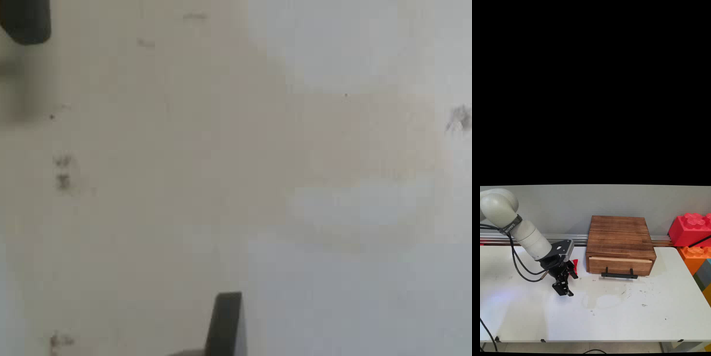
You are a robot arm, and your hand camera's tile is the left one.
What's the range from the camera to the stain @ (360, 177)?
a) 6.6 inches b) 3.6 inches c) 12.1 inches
c)
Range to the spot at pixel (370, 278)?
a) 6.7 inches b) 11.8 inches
b)
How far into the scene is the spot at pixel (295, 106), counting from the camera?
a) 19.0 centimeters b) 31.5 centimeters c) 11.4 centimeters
b)
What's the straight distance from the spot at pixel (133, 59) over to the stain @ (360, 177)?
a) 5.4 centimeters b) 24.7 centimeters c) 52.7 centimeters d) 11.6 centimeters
d)
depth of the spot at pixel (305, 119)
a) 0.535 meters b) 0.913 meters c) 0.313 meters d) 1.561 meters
c)
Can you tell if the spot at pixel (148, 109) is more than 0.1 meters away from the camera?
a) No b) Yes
b)
